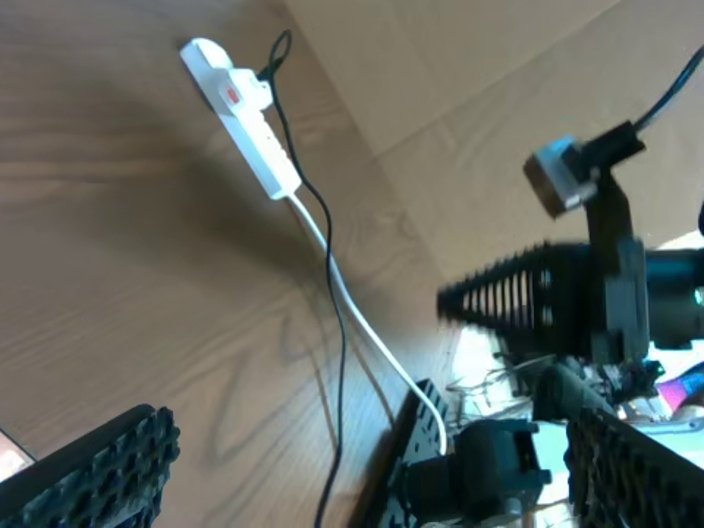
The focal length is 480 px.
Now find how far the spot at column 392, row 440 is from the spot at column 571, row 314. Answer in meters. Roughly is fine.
0.38 m
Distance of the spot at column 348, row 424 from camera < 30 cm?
No
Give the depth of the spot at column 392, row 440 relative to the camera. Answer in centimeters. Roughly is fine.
58 cm
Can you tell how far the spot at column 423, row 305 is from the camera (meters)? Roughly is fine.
0.86 m
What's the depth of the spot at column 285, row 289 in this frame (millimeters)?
541 mm
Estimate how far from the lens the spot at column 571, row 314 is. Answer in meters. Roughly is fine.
0.26 m
